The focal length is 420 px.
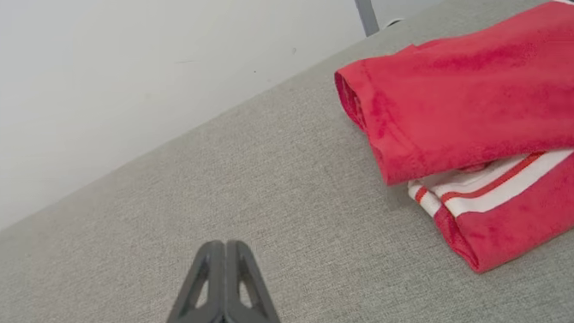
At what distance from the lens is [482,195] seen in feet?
0.735

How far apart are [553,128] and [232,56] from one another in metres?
0.480

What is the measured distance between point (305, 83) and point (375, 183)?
0.183 m

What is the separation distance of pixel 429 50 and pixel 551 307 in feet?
0.518

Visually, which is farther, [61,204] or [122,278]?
[61,204]

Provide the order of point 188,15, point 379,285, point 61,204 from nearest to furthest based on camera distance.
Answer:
point 379,285 → point 61,204 → point 188,15

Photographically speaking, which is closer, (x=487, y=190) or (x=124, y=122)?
(x=487, y=190)

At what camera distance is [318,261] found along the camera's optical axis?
0.791ft

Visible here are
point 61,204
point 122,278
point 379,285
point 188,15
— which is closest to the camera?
point 379,285

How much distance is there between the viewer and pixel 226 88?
65.1 cm

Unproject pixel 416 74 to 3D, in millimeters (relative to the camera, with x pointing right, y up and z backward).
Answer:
(76, 51, -271)

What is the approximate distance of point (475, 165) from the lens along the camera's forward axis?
23.0cm

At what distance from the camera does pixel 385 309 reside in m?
0.208

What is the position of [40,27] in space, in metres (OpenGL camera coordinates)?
(-0.341, 0.188, -0.549)

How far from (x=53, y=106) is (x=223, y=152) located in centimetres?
37.8

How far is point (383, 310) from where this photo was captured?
20.8 cm

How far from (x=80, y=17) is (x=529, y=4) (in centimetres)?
51.7

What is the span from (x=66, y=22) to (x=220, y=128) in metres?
0.320

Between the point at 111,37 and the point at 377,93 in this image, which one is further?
the point at 111,37

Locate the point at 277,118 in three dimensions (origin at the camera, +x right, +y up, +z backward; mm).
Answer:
(-10, 38, -384)

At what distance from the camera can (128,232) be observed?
1.085 ft

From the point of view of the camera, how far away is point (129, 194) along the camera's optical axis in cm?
38.5

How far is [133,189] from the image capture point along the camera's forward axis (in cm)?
39.2
